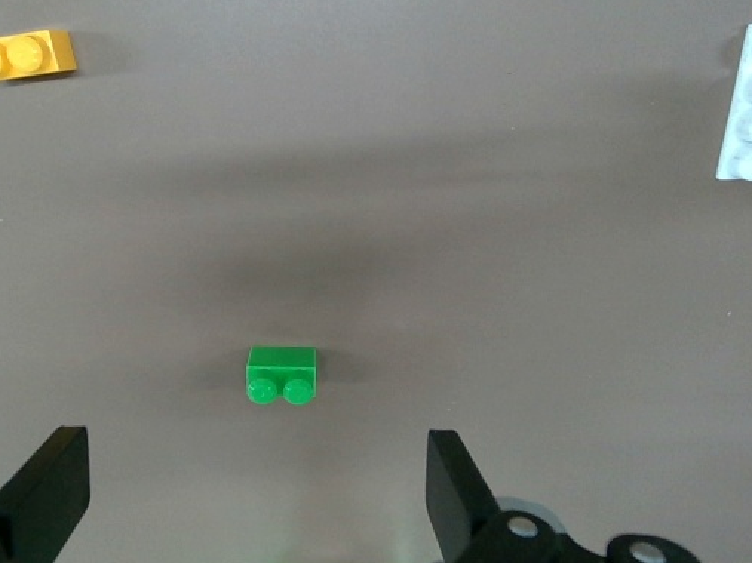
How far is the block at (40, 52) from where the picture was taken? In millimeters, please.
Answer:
Estimated at 436 millimeters.
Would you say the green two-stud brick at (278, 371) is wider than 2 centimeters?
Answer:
yes
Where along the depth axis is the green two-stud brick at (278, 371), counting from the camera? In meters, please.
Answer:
Estimated at 0.51 meters.
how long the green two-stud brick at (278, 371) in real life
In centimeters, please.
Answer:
That's around 6 centimeters.
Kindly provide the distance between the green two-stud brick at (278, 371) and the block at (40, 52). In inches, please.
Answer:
roughly 13 inches
